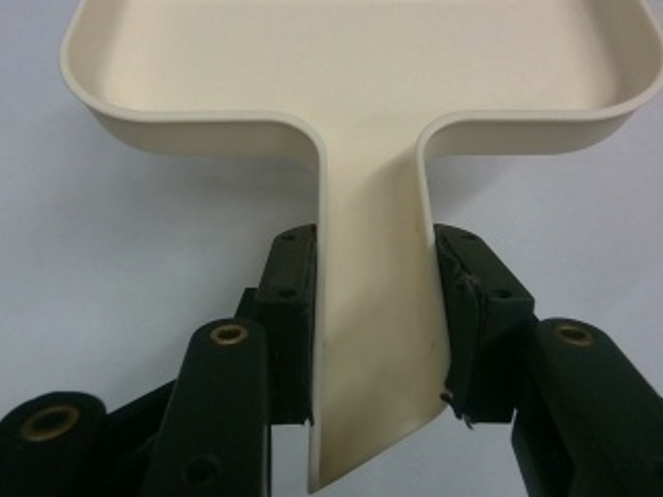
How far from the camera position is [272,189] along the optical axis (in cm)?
21.9

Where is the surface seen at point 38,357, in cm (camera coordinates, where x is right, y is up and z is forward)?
(-11.9, -4.4, 18.2)

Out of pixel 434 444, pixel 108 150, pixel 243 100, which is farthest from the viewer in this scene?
pixel 108 150

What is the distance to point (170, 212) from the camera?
0.212 meters

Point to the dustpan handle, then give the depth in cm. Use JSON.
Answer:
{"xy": [373, 311], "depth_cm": 9.9}

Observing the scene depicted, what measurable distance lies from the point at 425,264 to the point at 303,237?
2.7 centimetres

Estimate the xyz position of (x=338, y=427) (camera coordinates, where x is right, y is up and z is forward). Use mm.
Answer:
(1, -36, 90)

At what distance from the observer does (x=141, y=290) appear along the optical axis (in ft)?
0.639

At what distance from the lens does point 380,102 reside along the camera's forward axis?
133 millimetres

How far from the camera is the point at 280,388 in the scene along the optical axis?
0.255 feet

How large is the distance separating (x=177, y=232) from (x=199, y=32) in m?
0.091

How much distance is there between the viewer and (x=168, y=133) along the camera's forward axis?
0.107m

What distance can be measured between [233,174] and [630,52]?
0.165 metres

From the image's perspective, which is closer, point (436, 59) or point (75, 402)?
point (75, 402)

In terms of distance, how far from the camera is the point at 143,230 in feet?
0.679

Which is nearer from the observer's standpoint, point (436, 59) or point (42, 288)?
point (436, 59)

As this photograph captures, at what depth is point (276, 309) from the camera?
0.075m

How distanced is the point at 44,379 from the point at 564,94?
214 millimetres
